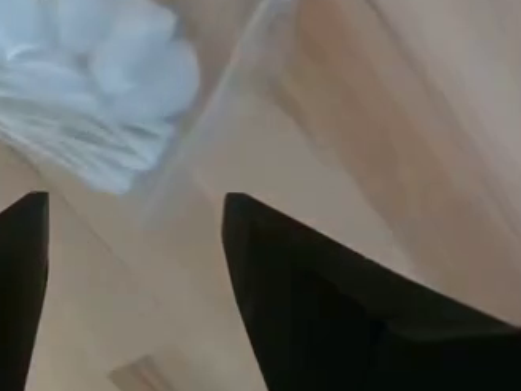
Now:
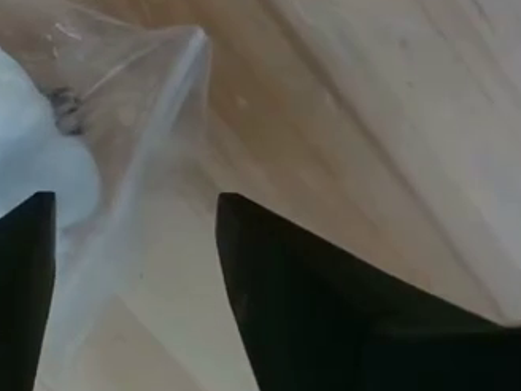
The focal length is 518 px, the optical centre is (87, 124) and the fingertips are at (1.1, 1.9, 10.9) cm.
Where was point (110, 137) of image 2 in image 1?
[212, 43]
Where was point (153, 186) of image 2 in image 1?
[242, 86]
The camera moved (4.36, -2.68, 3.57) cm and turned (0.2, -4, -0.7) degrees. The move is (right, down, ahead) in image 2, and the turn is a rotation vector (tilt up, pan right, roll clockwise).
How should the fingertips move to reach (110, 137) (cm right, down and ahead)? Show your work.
In image 1: (212, 43)
Lens distortion: small
Without the rotation = (212, 43) rotated by (-0.2, 4, 0.7) degrees = (252, 45)
Disparity in x = 252 - 110 = 142 px
Pixels from centre = 252 - 87 = 165 px
Depth = (focal length · move right - pixels from centre · move ahead) / disparity = (518 · 4.36 - 165 · 3.57) / 142 = (2258.48 - 589.05) / 142 = 1669.43 / 142 = 11.8 cm
Right of the camera = (x - centre x) · depth / focal length = (110 - 87) · 11.8 / 518 = 0.5 cm
Down from the camera = (y - centre y) · depth / focal length = (137 - 124) · 11.8 / 518 = 0.3 cm
From the fingertips = (right, down, depth) - fingertips = (0.5, 0.3, 11.8) - (1.1, 1.9, 10.9) = (-0.6, -1.6, 0.9) cm
Between the fingers? maybe
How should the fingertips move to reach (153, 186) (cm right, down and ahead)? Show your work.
In image 1: (242, 86)
Lens distortion: small
Without the rotation = (242, 86) rotated by (-0.2, 4, 0.7) degrees = (283, 89)
Disparity in x = 283 - 153 = 130 px
Pixels from centre = 283 - 87 = 196 px
Depth = (focal length · move right - pixels from centre · move ahead) / disparity = (518 · 4.36 - 196 · 3.57) / 130 = (2258.48 - 699.72) / 130 = 1558.76 / 130 = 12.0 cm
Right of the camera = (x - centre x) · depth / focal length = (153 - 87) · 12.0 / 518 = 1.5 cm
Down from the camera = (y - centre y) · depth / focal length = (186 - 124) · 12.0 / 518 = 1.4 cm
From the fingertips = (right, down, depth) - fingertips = (1.5, 1.4, 12.0) - (1.1, 1.9, 10.9) = (0.4, -0.5, 1.1) cm
Between the fingers? maybe
